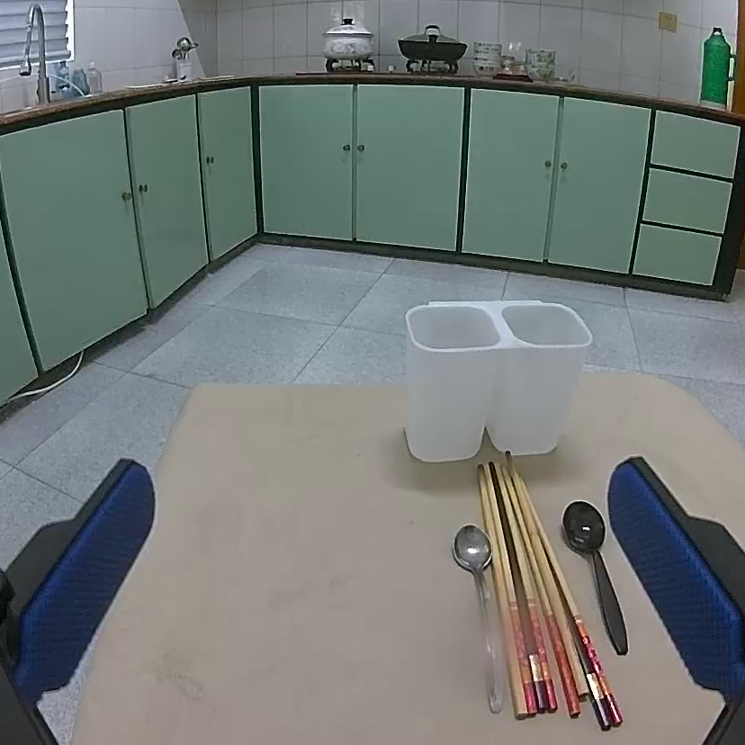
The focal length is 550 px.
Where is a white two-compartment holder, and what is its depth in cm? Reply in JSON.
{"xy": [501, 367], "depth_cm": 43.0}
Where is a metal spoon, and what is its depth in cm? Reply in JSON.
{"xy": [471, 546], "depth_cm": 38.5}
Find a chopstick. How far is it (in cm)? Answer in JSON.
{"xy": [605, 704], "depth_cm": 24.7}
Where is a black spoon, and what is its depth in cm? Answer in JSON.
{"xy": [581, 517], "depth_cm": 38.1}
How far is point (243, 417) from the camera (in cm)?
53.6
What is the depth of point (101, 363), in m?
1.574
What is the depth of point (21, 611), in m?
0.060
